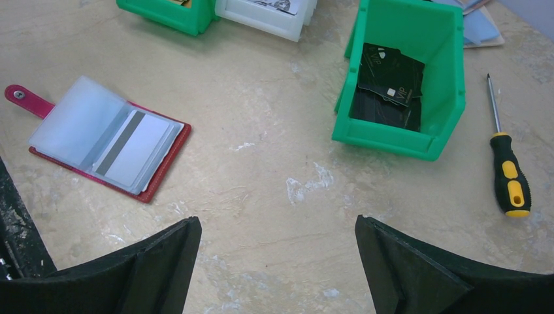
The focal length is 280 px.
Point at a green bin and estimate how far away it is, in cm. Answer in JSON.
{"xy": [416, 26], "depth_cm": 35.3}
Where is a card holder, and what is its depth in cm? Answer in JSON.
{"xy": [17, 94], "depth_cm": 32.3}
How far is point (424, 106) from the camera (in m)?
0.354
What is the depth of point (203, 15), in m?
0.364
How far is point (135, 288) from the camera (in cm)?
8.0
